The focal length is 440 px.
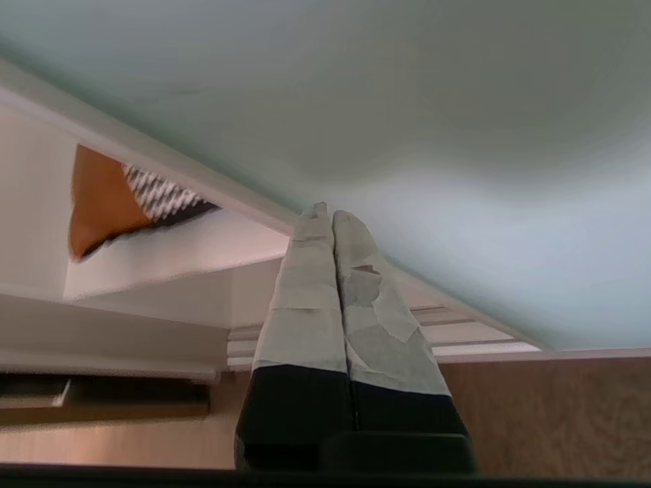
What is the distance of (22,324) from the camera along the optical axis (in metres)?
0.712

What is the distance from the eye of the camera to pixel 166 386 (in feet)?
3.830

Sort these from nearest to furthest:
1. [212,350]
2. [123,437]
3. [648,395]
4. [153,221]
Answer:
1. [153,221]
2. [648,395]
3. [212,350]
4. [123,437]

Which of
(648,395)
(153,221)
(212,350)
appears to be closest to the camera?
(153,221)

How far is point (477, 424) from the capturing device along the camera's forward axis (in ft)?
2.821

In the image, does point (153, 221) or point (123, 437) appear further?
point (123, 437)

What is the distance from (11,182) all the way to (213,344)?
23.36 inches

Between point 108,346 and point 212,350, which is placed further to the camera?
point 212,350

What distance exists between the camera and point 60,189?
78.5 centimetres

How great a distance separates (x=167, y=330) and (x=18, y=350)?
1.067ft

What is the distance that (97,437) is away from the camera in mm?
1561

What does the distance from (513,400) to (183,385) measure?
0.848 meters

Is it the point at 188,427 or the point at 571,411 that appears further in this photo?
the point at 188,427

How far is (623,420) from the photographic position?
75.6 cm

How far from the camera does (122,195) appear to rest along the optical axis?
22.03 inches

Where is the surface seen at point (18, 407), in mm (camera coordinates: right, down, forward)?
(-622, 331, 825)

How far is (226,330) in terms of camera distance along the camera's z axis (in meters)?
1.143

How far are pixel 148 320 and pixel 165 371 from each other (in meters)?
0.129

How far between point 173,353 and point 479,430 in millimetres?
668

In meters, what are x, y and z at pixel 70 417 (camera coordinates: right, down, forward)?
(-0.539, 0.366, 0.869)

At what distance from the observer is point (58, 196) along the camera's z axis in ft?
2.569

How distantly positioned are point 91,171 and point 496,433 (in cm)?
83.4

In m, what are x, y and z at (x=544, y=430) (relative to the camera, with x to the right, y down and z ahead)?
(0.389, 0.334, 0.806)
